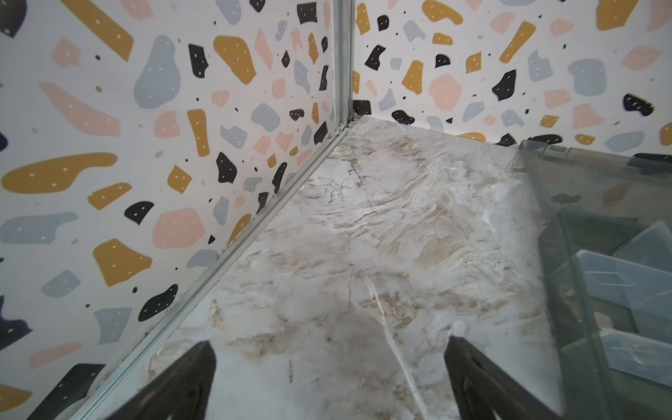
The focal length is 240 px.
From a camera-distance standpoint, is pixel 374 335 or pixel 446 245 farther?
pixel 446 245

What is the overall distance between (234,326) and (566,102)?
0.56 m

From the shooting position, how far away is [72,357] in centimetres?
22.8

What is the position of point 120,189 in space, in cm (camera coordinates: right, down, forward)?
(-20.1, -2.9, 22.4)

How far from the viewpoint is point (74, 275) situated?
0.21m

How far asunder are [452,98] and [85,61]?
0.50 metres

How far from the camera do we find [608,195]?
325mm

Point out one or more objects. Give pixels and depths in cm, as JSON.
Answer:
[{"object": "box", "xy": [586, 270], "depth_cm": 22.3}]

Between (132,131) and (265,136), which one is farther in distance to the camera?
(265,136)

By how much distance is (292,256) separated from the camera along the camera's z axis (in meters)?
0.29

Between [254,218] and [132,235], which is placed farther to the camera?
[254,218]

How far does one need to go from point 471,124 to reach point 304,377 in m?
0.49

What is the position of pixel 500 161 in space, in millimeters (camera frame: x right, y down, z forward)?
(281, -93, 390)

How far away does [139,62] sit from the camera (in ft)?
0.68

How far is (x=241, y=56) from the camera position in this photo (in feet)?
0.96

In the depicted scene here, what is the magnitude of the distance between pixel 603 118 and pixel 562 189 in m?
0.15

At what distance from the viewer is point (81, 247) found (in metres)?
0.21

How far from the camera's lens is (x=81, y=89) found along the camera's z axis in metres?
0.18
